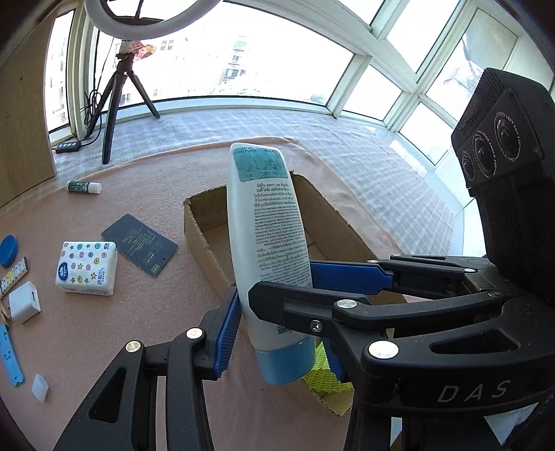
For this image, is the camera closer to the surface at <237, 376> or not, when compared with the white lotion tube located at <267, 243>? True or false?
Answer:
false
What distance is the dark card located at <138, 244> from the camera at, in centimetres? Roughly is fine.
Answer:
Looks like 22 centimetres.
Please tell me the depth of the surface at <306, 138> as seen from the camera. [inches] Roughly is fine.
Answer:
The camera is 21 inches from the surface at <306, 138>.
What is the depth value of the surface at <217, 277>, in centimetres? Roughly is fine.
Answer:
Roughly 19 centimetres from the viewpoint.
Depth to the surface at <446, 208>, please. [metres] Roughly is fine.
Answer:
0.76 metres, roughly.
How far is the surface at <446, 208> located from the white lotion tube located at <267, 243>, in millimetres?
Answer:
It comes to 1027 millimetres.
